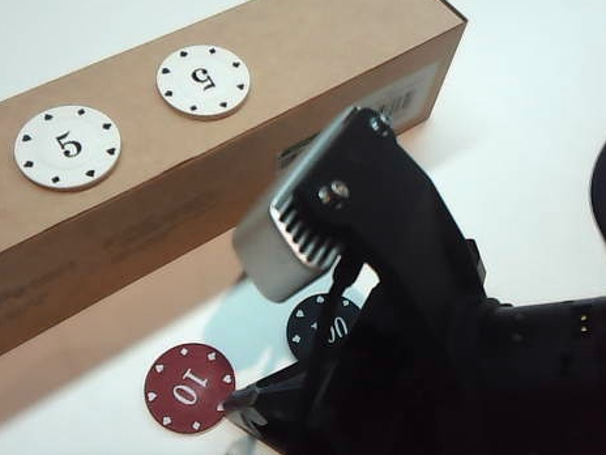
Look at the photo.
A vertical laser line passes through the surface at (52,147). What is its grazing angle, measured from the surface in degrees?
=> 89 deg
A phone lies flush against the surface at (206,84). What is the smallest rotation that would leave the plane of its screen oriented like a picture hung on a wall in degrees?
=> 89 deg
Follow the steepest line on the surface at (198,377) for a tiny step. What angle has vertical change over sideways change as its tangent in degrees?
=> 0 deg
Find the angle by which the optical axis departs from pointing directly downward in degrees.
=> 30 deg
